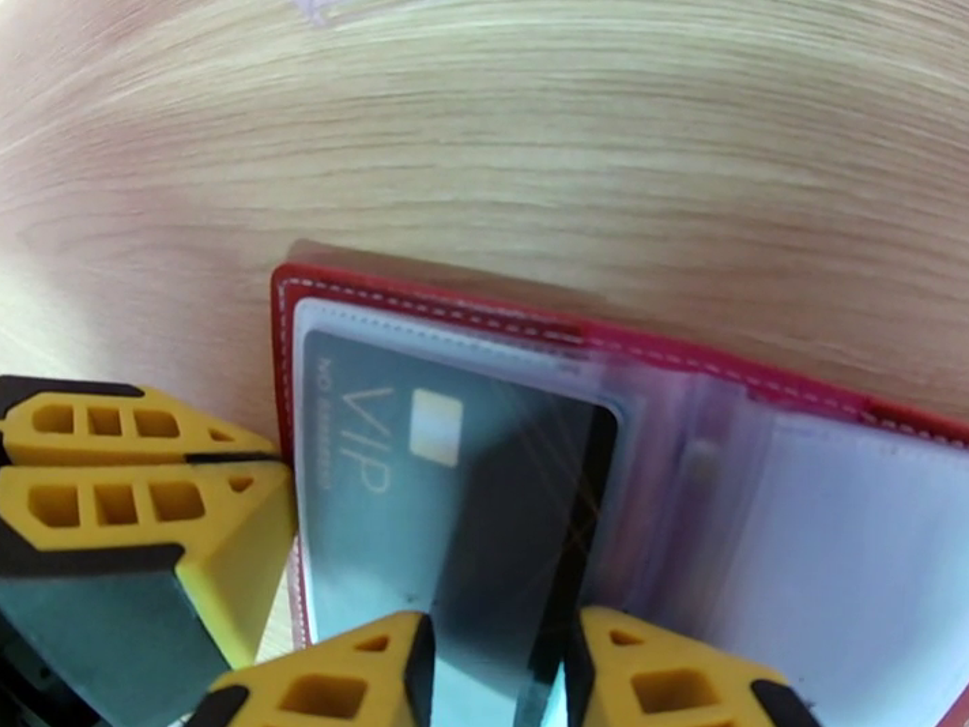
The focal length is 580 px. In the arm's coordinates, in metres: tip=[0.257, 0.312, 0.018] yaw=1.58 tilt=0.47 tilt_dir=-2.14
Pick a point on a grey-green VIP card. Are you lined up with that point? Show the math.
Grey-green VIP card: pixel (379, 467)
Spot straight below the gripper: (503, 632)
Offset right in the picture ≈ -0.023 m
Offset up in the picture ≈ 0.027 m
Picture right, in the arm's axes = (cos(yaw), sin(yaw)) = (cos(1.58), sin(1.58)) = (-0.009, 1.000)
Picture up, in the arm's axes = (-sin(yaw), cos(yaw)) = (-1.000, -0.009)
Move = offset right × picture right + offset up × picture up = -0.023 × (-0.009, 1.000) + 0.027 × (-1.000, -0.009) = (-0.027, -0.023) m
New position = tip + move = (0.257, 0.312) + (-0.027, -0.023) = (0.230, 0.289) m
Distance to move = √((-0.027)² + (-0.023)²) = 0.035 m
Lined up (within 0.02 m)? 0.035 ≥ 0.02, so no
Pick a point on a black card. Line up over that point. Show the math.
Black card: pixel (526, 535)
Spot straight below the gripper: (503, 632)
Offset right in the picture ≈ 0.004 m
Offset up in the picture ≈ 0.021 m
Picture right, in the arm's axes = (cos(yaw), sin(yaw)) = (cos(1.58), sin(1.58)) = (-0.009, 1.000)
Picture up, in the arm's axes = (-sin(yaw), cos(yaw)) = (-1.000, -0.009)
Move = offset right × picture right + offset up × picture up = 0.004 × (-0.009, 1.000) + 0.021 × (-1.000, -0.009) = (-0.021, 0.004) m
New position = tip + move = (0.257, 0.312) + (-0.021, 0.004) = (0.236, 0.316) m
Distance to move = √((-0.021)² + 0.004²) = 0.021 m
Lined up before the move (within 0.02 m)? 0.021 ≥ 0.02, so no
